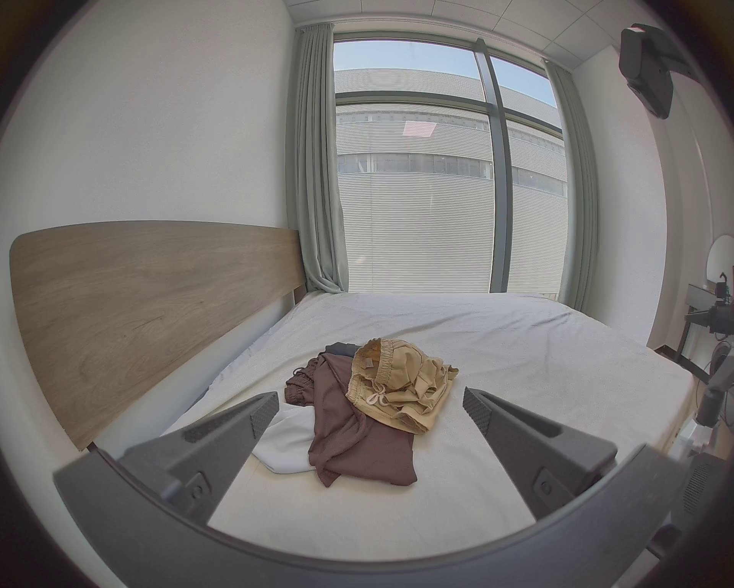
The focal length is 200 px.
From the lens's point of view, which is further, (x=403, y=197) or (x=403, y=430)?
(x=403, y=197)

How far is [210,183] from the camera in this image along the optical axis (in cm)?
55.8

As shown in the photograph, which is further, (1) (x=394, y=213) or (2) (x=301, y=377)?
(1) (x=394, y=213)

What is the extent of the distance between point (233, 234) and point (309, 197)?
2.338 feet

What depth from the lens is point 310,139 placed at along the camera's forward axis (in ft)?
3.753

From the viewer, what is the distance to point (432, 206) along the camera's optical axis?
1463 millimetres

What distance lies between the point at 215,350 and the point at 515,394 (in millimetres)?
975

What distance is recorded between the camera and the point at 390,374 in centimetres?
42.0

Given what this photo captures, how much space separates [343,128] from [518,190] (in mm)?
1539

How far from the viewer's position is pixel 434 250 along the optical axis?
1.549 m

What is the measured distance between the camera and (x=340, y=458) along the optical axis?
0.944 ft

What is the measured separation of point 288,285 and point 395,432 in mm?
1027

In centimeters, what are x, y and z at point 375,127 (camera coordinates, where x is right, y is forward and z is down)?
(7.3, 130.9, -134.4)

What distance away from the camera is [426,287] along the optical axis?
5.315ft

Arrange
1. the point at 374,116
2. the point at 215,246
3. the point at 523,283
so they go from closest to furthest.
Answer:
1. the point at 215,246
2. the point at 374,116
3. the point at 523,283

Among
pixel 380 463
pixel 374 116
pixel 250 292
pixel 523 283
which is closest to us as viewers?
pixel 380 463

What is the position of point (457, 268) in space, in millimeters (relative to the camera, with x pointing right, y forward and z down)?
(763, 1579, -211)

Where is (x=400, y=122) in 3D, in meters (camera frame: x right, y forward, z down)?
(0.274, 1.296, -1.399)

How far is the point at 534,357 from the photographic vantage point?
1.879 feet

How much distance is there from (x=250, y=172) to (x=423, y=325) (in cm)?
113.7

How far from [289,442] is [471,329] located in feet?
2.746

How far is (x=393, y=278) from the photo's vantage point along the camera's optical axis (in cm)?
160.7
